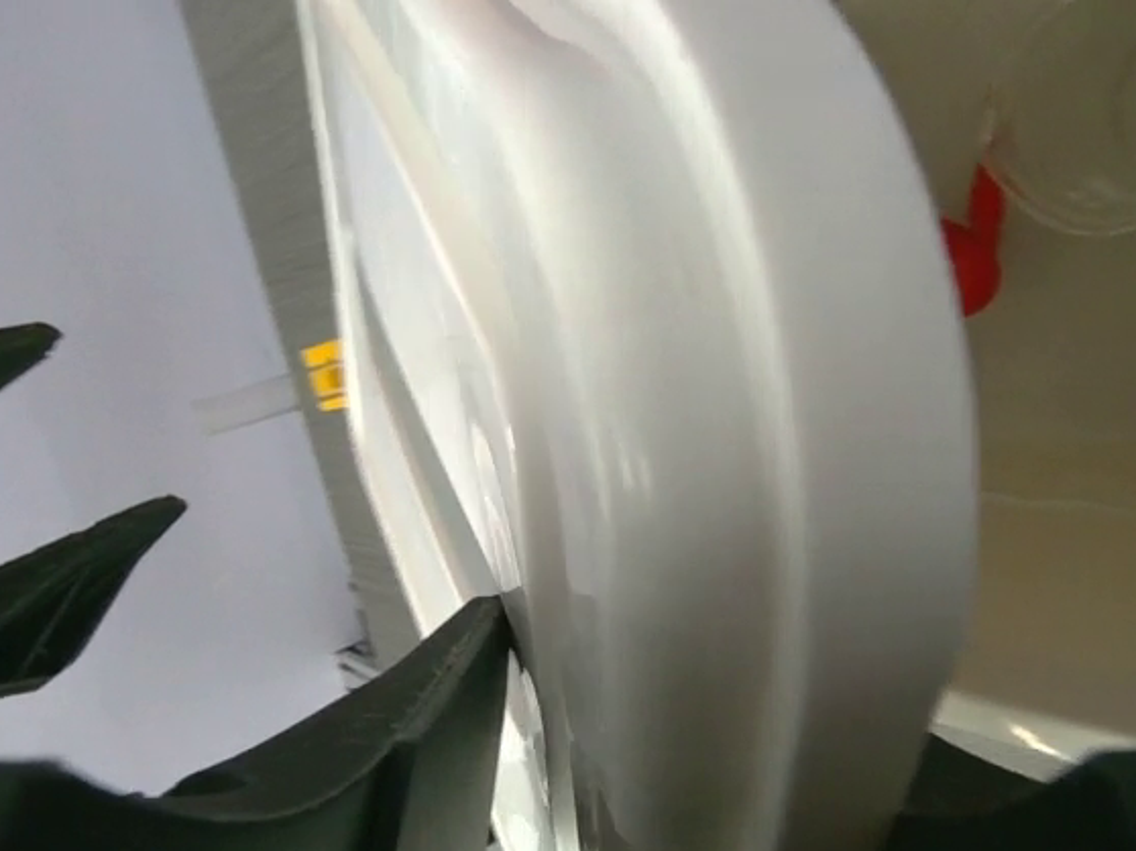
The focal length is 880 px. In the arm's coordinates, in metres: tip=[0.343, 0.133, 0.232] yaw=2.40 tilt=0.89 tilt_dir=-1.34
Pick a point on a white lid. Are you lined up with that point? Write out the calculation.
White lid: pixel (660, 416)
Where the gripper would land, going straight down: (1090, 365)
Gap right in the picture ~ 0.045 m, after correcting for the viewing angle (in raw pixels, the point is left of the landing spot)
Gap up in the picture ~ 0.053 m, after correcting for the viewing angle (in raw pixels, the point is below the landing spot)
Picture right, in the arm's axes = (cos(yaw), sin(yaw)) = (cos(2.40), sin(2.40)) = (-0.737, 0.675)
Picture up, in the arm's axes = (-sin(yaw), cos(yaw)) = (-0.675, -0.737)
Move = gap right * picture right + gap up * picture up = 0.045 * (-0.737, 0.675) + 0.053 * (-0.675, -0.737) = (-0.069, -0.009) m
New position = tip + move = (0.343, 0.133) + (-0.069, -0.009) = (0.274, 0.124) m
Distance to move = sqrt((-0.069)**2 + (-0.009)**2) = 0.070 m
Lined up (within 0.02 m)? 0.070 >= 0.02, so no
